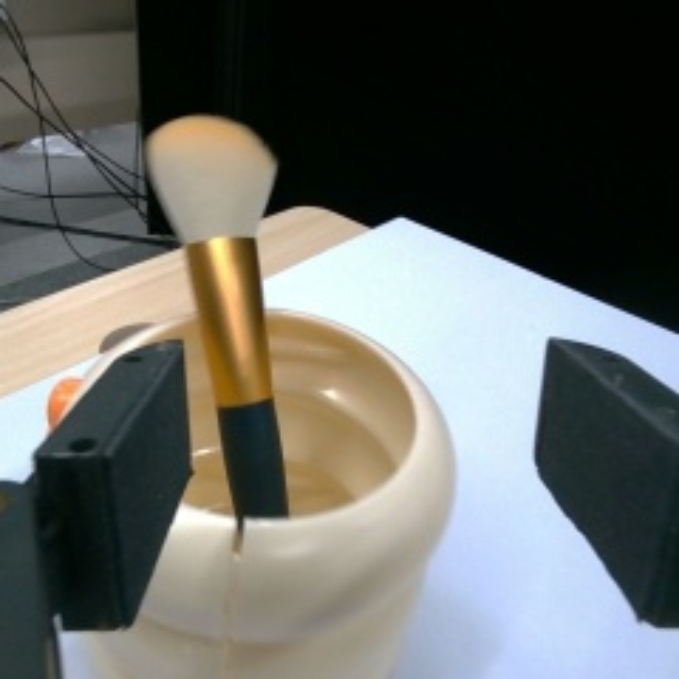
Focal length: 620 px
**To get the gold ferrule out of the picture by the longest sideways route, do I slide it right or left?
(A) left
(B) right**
(B) right

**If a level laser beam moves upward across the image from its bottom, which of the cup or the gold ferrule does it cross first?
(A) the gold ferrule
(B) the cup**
(B) the cup

